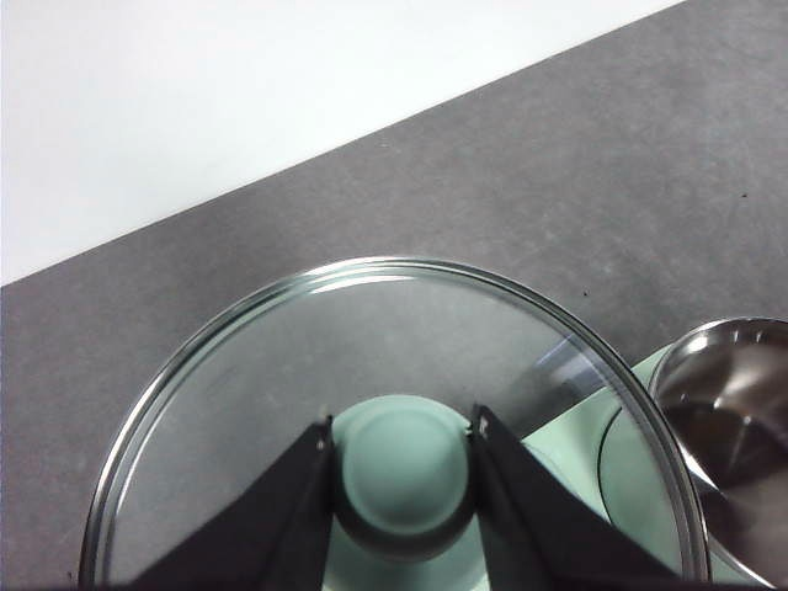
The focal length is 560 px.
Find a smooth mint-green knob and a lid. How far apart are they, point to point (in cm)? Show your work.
Smooth mint-green knob: pixel (403, 467), depth ≈ 10.4 cm
Lid: pixel (340, 335), depth ≈ 43.0 cm
Offset across the image ≈ 4.8 cm
Depth offset = 43.0 − 10.4 = 32.6 cm
Total distance = √(offset across the image² + depth offset²) = √(4.8² + 32.6²) = 33.0 cm
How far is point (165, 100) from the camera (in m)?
0.464
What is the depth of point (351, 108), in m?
0.586
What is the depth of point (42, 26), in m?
0.374
